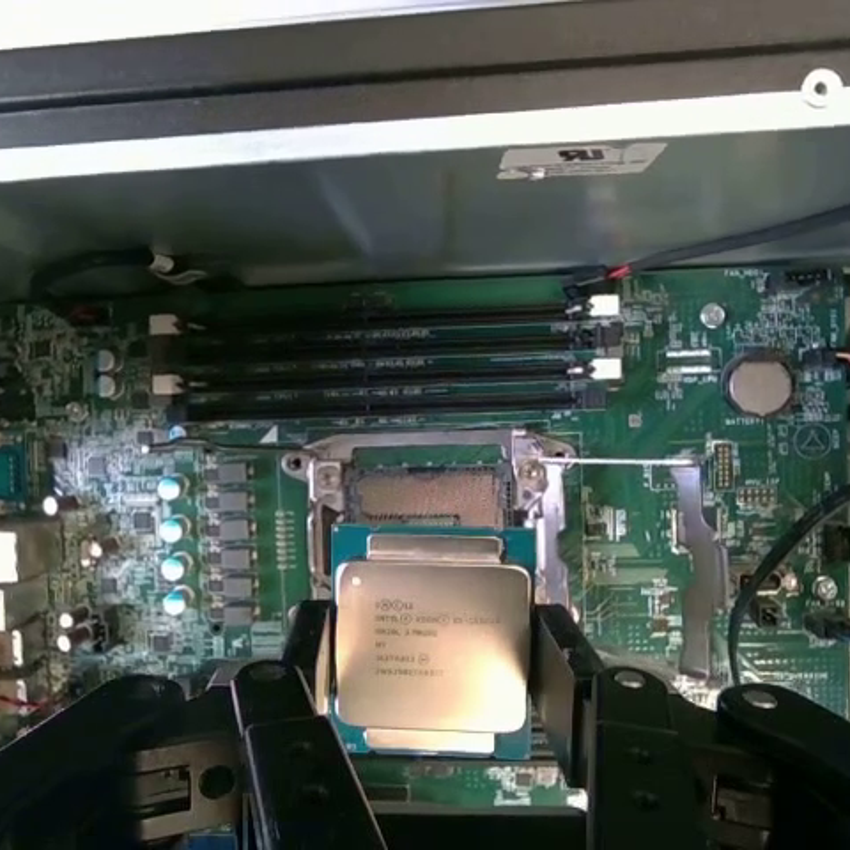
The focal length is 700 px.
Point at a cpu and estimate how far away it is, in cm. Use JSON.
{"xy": [431, 640], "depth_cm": 14.1}
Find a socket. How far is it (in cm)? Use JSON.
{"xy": [417, 487], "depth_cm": 24.6}
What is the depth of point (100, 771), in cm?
8.6
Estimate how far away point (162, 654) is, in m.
0.264
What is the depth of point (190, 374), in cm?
25.0
